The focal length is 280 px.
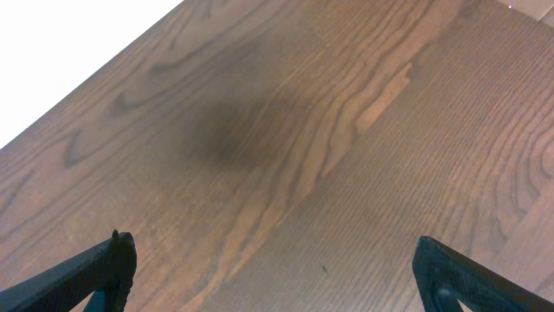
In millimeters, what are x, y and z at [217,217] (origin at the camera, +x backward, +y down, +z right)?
(-321, 71, -65)

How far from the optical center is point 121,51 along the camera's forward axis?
0.420 metres

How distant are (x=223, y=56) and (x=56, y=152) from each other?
259mm

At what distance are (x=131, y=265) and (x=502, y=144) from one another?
38.0 cm

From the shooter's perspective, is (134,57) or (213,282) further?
(134,57)

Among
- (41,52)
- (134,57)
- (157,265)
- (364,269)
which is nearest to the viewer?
(364,269)

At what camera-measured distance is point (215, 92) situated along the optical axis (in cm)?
37.8

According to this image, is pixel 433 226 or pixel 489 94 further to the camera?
pixel 489 94

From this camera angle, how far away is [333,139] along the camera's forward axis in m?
0.338

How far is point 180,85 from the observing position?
0.388 metres

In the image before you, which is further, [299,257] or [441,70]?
[441,70]

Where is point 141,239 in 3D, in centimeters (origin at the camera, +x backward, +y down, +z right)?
(-32.1, 9.7, -15.3)

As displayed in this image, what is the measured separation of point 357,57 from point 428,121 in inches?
4.83

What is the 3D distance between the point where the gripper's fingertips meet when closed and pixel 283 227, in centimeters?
21.9

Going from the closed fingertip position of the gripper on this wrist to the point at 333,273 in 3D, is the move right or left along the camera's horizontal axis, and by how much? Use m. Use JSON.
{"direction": "right", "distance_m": 0.061}

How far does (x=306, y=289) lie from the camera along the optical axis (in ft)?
0.936

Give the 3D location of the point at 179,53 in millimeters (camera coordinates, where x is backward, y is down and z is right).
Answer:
(-408, -148, -138)

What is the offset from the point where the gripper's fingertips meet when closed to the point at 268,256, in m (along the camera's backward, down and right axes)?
(-0.206, 0.073, -0.006)

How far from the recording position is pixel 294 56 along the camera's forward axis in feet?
1.261

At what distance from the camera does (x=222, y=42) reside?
1.332 feet

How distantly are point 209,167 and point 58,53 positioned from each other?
238mm

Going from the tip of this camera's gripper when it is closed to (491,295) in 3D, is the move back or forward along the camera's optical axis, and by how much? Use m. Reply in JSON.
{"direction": "back", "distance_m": 0.032}

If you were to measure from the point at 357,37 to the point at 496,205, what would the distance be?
0.263 m

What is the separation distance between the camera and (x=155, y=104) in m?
0.382

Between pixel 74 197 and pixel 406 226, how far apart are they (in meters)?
0.393

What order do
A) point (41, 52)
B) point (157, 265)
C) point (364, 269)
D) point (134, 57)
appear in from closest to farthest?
point (364, 269) → point (157, 265) → point (41, 52) → point (134, 57)

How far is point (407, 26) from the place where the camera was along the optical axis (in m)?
0.382
